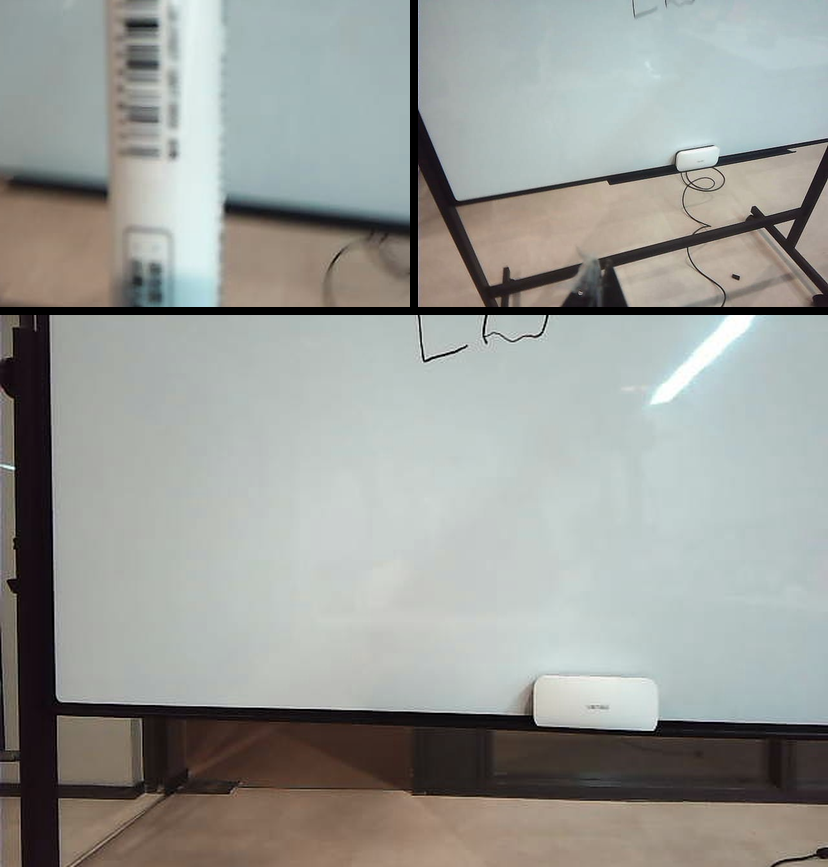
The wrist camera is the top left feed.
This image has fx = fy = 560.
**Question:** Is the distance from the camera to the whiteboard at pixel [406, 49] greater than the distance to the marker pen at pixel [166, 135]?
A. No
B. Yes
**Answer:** B

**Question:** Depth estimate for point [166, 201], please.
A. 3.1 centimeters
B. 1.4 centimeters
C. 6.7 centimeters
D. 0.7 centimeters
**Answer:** C

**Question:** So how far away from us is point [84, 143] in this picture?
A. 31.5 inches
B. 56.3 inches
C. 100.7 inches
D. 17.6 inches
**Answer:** A

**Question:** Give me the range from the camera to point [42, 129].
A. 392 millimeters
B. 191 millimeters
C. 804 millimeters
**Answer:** C

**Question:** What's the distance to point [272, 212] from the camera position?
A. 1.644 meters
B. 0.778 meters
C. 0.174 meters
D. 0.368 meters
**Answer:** B

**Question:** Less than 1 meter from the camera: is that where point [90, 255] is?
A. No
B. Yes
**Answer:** A

